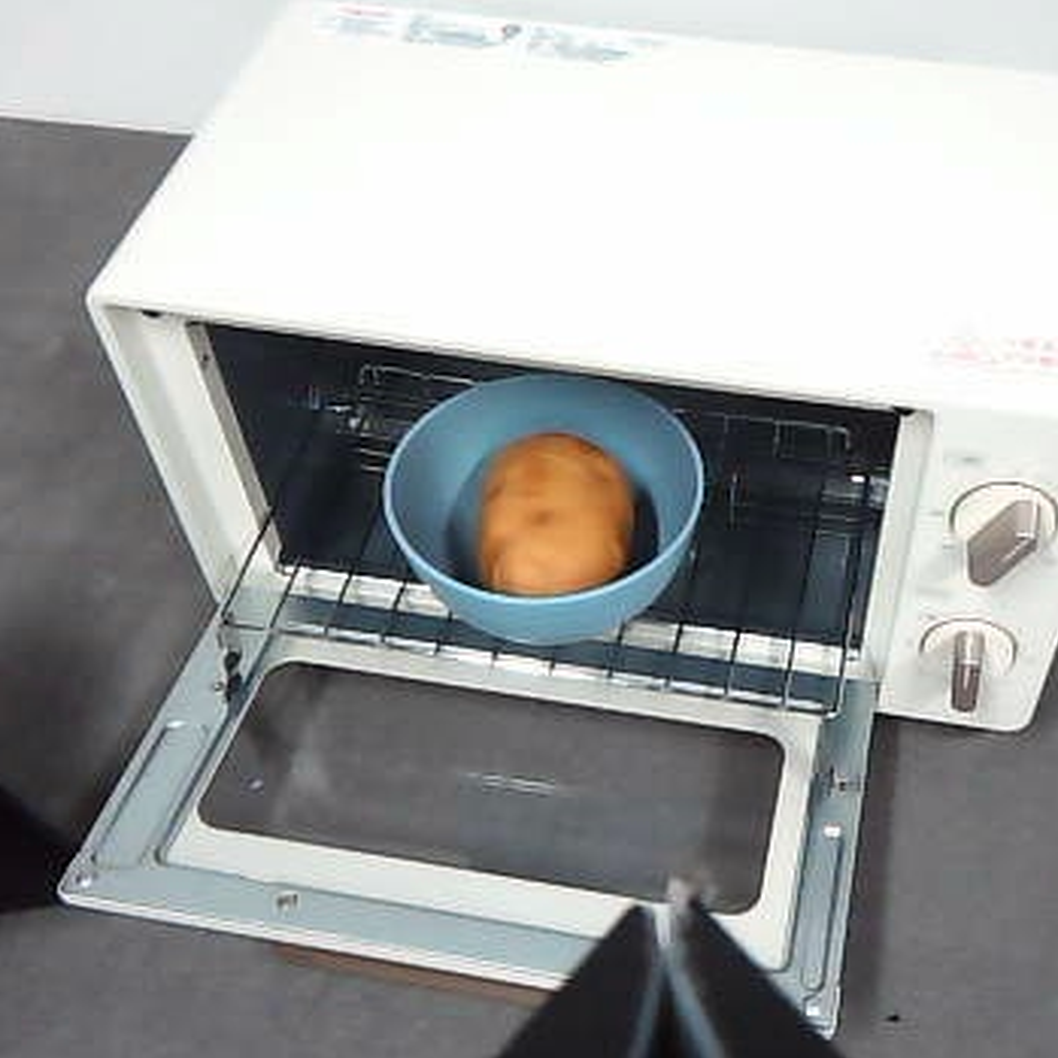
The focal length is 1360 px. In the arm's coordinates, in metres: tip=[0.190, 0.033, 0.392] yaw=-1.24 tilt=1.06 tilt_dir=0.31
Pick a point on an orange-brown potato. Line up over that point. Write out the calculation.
Orange-brown potato: pixel (553, 538)
Spot straight below the gripper: below the picture
Error right in the picture ≈ -0.033 m
Error up in the picture ≈ 0.283 m
Picture right, in the arm's axes = (cos(yaw), sin(yaw)) = (cos(-1.24), sin(-1.24)) = (0.325, -0.946)
Picture up, in the arm's axes = (-sin(yaw), cos(yaw)) = (0.946, 0.325)
Move = error right × picture right + error up × picture up = -0.033 × (0.325, -0.946) + 0.283 × (0.946, 0.325) = (0.257, 0.123) m
New position = tip + move = (0.190, 0.033) + (0.257, 0.123) = (0.447, 0.156) m
Distance to move = √(0.257² + 0.123²) = 0.285 m
Lined up before moving (within 0.02 m)? 0.285 ≥ 0.02, so no
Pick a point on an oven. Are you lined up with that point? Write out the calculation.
Oven: pixel (850, 259)
Spot straight below the gripper: below the picture
Error right in the picture ≈ 0.069 m
Error up in the picture ≈ 0.356 m
Picture right, in the arm's axes = (cos(yaw), sin(yaw)) = (cos(-1.24), sin(-1.24)) = (0.325, -0.946)
Picture up, in the arm's axes = (-sin(yaw), cos(yaw)) = (0.946, 0.325)
Move = error right × picture right + error up × picture up = 0.069 × (0.325, -0.946) + 0.356 × (0.946, 0.325) = (0.359, 0.050) m
New position = tip + move = (0.190, 0.033) + (0.359, 0.050) = (0.549, 0.083) m
Distance to move = √(0.359² + 0.050²) = 0.362 m
Lined up (within 0.02 m)? 0.362 ≥ 0.02, so no
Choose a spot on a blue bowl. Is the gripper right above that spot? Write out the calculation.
Blue bowl: pixel (431, 486)
Spot straight below the gripper: below the picture
Error right in the picture ≈ -0.083 m
Error up in the picture ≈ 0.326 m
Picture right, in the arm's axes = (cos(yaw), sin(yaw)) = (cos(-1.24), sin(-1.24)) = (0.325, -0.946)
Picture up, in the arm's axes = (-sin(yaw), cos(yaw)) = (0.946, 0.325)
Move = error right × picture right + error up × picture up = -0.083 × (0.325, -0.946) + 0.326 × (0.946, 0.325) = (0.281, 0.184) m
New position = tip + move = (0.190, 0.033) + (0.281, 0.184) = (0.471, 0.217) m
Distance to move = √(0.281² + 0.184²) = 0.336 m
Lined up (within 0.02 m)? 0.336 ≥ 0.02, so no
